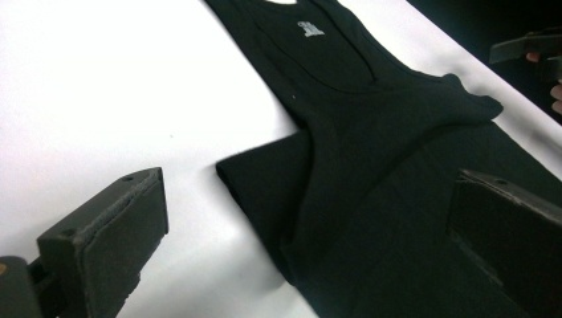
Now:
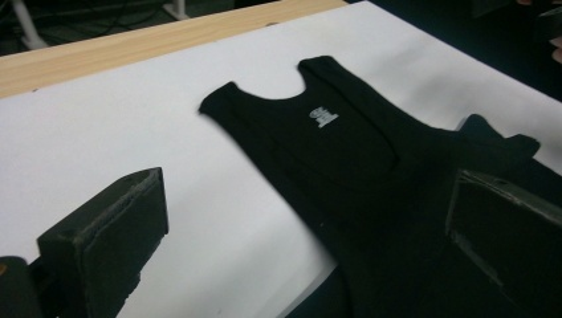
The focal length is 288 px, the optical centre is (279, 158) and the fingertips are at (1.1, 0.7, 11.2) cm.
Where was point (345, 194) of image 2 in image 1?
[320, 87]
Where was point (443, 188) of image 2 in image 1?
[412, 111]
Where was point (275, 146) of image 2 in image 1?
[258, 32]
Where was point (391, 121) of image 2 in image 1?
[374, 53]
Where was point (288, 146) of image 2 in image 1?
[271, 36]
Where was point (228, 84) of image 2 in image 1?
out of view
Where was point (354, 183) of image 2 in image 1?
[331, 83]
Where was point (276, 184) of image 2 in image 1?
[252, 60]
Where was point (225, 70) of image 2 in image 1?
out of view
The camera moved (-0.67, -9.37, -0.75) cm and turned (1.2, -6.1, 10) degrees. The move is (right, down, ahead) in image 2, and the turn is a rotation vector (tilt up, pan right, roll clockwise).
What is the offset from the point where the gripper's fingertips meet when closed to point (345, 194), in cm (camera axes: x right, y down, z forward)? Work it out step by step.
Same point in image 1: (320, 87)
Lens distortion: small
Corrected for the turn = (320, 87) rotated by (-1.2, 6.1, -10) degrees = (339, 83)
Disparity in y = 83 - 194 = -111 px
Pixels from centre = 83 - 158 = -75 px
Depth = (focal length * move down - pixels from centre * move ahead) / disparity = (288 * (-9.37) - (-75) * (-0.75)) / (-111) = (-2698.56 - 56.25) / (-111) = -2754.81 / (-111) = 24.8 cm
Right of the camera = (x - centre x) * depth / focal length = (345 - 279) * 24.8 / 288 = 5.7 cm
Down from the camera = (y - centre y) * depth / focal length = (194 - 158) * 24.8 / 288 = 3.1 cm
From the fingertips = (right, down, depth) - fingertips = (5.7, 3.1, 24.8) - (1.1, 0.7, 11.2) = (4.6, 2.4, 13.6) cm
Between the fingers? no
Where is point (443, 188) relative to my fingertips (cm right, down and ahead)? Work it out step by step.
Same point in image 1: (412, 111)
Lens distortion: small
Corrected for the turn = (412, 111) rotated by (-1.2, 6.1, -10) degrees = (440, 88)
Disparity in y = 88 - 188 = -100 px
Pixels from centre = 88 - 158 = -70 px
Depth = (focal length * move down - pixels from centre * move ahead) / disparity = (288 * (-9.37) - (-70) * (-0.75)) / (-100) = (-2698.56 - 52.5) / (-100) = -2751.06 / (-100) = 27.5 cm
Right of the camera = (x - centre x) * depth / focal length = (443 - 279) * 27.5 / 288 = 15.7 cm
Down from the camera = (y - centre y) * depth / focal length = (188 - 158) * 27.5 / 288 = 2.9 cm
From the fingertips = (right, down, depth) - fingertips = (15.7, 2.9, 27.5) - (1.1, 0.7, 11.2) = (14.6, 2.2, 16.3) cm
Between the fingers? no
